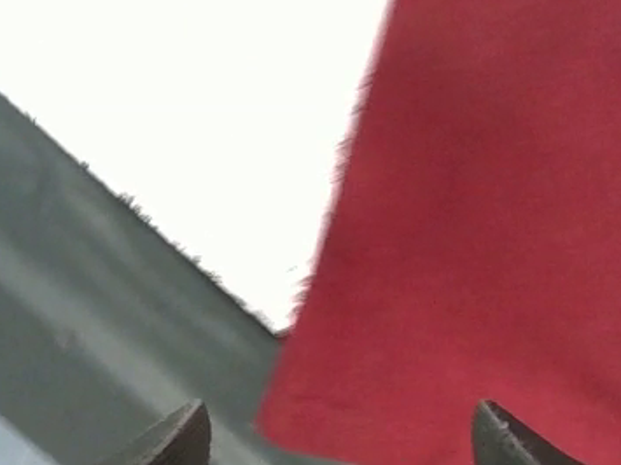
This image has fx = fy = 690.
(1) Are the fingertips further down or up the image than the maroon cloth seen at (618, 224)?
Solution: down
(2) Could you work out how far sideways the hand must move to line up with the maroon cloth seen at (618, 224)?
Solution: right by 75 mm
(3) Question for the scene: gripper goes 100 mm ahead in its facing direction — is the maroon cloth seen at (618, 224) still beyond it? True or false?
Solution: false
